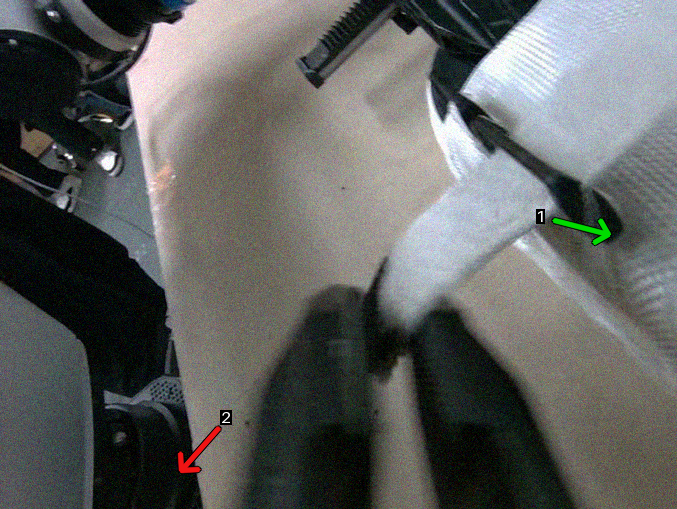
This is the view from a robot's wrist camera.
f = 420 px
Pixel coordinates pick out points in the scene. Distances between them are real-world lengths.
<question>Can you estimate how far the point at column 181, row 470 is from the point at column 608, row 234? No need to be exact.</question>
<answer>29 cm</answer>
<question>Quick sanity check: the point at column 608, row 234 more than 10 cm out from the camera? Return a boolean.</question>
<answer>false</answer>
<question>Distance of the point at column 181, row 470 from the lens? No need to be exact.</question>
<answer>27 cm</answer>
